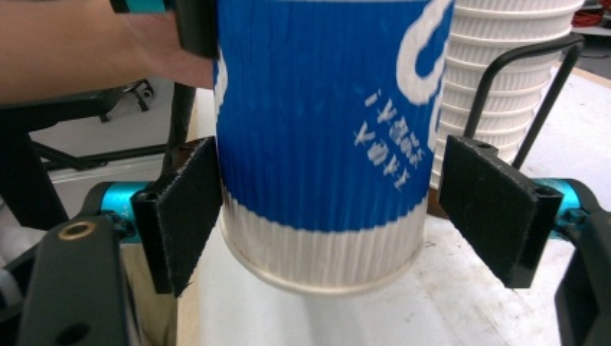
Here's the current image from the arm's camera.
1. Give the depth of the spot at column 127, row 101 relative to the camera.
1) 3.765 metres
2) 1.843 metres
2
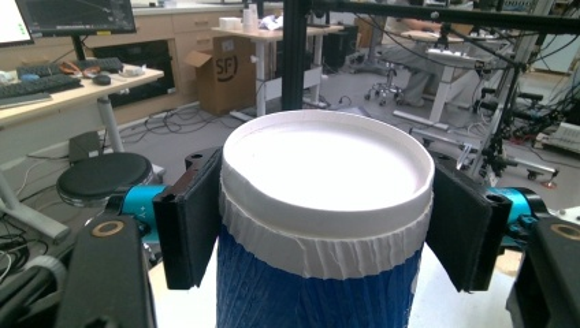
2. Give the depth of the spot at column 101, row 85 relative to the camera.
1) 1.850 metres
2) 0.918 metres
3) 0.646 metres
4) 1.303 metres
4
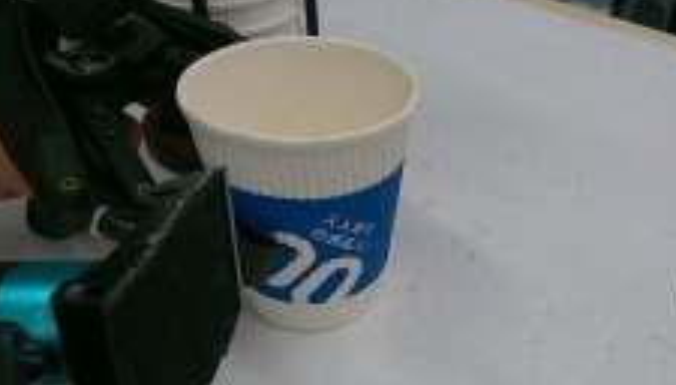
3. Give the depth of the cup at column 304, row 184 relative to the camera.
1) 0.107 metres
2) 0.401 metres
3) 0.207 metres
3
